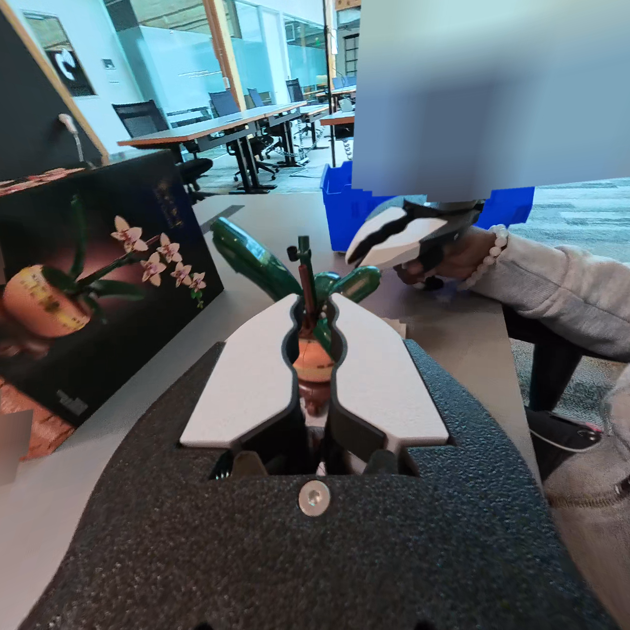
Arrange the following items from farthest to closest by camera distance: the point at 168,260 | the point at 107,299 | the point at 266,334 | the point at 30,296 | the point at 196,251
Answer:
the point at 196,251 > the point at 168,260 > the point at 107,299 > the point at 30,296 > the point at 266,334

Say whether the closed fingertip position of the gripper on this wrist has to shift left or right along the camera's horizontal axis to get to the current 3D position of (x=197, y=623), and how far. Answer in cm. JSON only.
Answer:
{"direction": "left", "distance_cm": 1.7}

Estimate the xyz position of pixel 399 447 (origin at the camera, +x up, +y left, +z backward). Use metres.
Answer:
(-0.031, -0.020, -0.062)

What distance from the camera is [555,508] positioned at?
210 mm

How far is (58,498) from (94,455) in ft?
0.11

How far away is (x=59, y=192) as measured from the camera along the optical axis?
8.37 inches

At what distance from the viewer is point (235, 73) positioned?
3768 mm

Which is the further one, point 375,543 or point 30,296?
point 30,296

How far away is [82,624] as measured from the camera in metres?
0.04

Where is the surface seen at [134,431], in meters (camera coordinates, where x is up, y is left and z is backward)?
(-0.029, 0.045, -0.066)

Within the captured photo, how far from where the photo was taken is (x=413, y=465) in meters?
0.06

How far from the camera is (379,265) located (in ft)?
0.76

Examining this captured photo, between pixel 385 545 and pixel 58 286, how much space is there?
0.970 ft

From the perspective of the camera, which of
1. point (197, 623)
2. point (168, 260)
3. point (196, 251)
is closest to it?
point (197, 623)

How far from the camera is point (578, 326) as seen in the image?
0.939 ft

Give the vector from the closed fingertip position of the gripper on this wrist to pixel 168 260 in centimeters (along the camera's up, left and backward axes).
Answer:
(5.5, 17.3, -16.9)

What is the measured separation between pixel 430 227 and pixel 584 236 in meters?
2.19

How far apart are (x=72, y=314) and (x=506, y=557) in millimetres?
314

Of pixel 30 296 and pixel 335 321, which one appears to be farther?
pixel 30 296

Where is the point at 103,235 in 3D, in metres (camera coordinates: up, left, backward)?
(0.074, 0.197, -0.245)

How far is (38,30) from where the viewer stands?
3.29 m

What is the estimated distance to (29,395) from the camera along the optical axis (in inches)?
8.52

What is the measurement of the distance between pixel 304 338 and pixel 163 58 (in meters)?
6.13

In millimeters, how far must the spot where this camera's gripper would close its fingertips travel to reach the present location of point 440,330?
206

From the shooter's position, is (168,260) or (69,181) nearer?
(69,181)

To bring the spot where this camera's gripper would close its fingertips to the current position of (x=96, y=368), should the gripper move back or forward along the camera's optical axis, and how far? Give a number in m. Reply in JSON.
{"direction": "forward", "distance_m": 0.116}

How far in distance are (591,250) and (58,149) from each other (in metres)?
2.30
